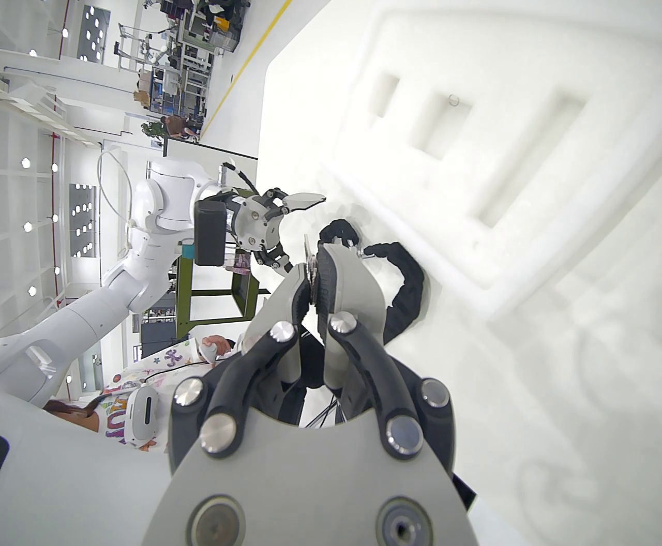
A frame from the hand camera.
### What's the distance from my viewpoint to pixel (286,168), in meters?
0.562 meters.

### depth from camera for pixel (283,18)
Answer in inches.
86.7 inches.

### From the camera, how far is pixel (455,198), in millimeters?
200 millimeters.

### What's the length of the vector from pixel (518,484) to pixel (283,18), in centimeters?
325.8 centimeters.

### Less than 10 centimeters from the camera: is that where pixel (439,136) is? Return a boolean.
False

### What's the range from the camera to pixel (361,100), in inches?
11.6 inches.

